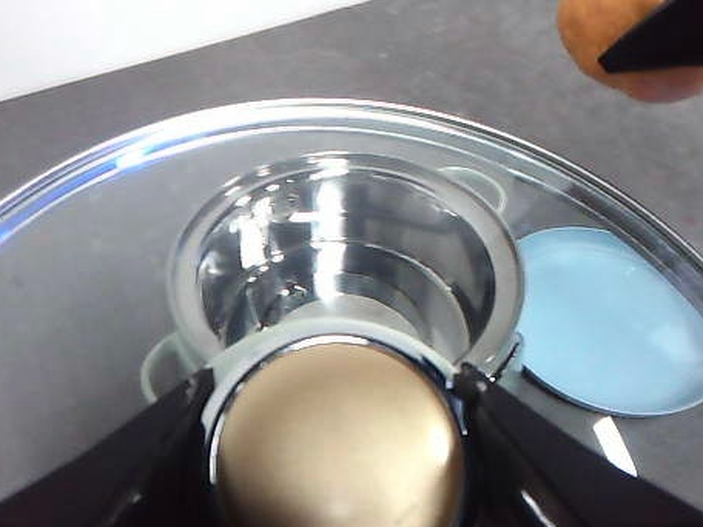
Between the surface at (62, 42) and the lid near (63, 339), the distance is 41 centimetres.
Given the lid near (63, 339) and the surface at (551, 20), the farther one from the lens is the surface at (551, 20).
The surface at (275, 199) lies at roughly 20 centimetres from the camera.
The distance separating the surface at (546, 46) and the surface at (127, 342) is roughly 63 centimetres.
